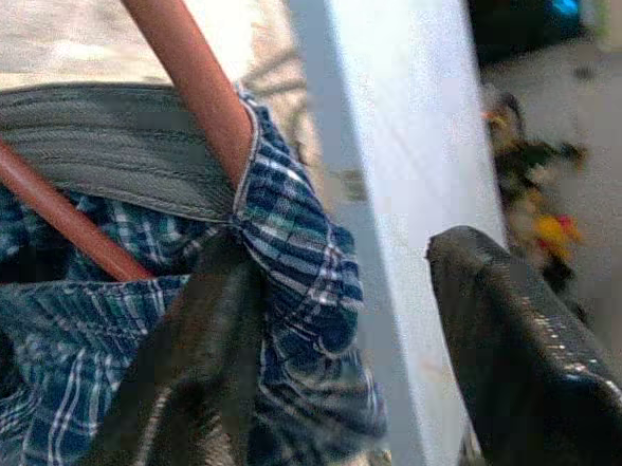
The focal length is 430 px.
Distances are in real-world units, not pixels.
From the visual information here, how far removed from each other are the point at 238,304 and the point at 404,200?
1.406ft

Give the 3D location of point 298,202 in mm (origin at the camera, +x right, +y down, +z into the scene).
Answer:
(-2, -6, 81)

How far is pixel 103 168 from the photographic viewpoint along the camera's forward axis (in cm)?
11.9

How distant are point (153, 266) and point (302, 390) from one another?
5.1 cm

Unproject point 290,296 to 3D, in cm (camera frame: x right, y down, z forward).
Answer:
(-0.4, 1.2, 8.1)

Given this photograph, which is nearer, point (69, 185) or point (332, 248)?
point (332, 248)

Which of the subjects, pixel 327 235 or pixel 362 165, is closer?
pixel 327 235

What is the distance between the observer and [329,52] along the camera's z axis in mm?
360

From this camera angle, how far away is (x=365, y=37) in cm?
40.9

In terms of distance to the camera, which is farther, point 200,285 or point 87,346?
point 87,346

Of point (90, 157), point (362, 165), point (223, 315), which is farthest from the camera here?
point (362, 165)

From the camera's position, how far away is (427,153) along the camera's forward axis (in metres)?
0.585

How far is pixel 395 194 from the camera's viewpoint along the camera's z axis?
1.485 feet

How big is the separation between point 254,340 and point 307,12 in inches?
13.57

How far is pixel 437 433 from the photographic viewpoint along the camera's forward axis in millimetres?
512

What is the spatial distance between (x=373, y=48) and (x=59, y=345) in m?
0.392

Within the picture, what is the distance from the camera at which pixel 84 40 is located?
928 mm

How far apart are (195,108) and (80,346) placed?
0.092m

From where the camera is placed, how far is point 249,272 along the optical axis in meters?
0.079

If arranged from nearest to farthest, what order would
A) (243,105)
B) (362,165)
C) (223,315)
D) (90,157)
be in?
(223,315), (243,105), (90,157), (362,165)

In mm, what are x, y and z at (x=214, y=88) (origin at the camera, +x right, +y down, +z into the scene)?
(-19, -28, 83)

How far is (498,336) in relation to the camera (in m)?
0.066
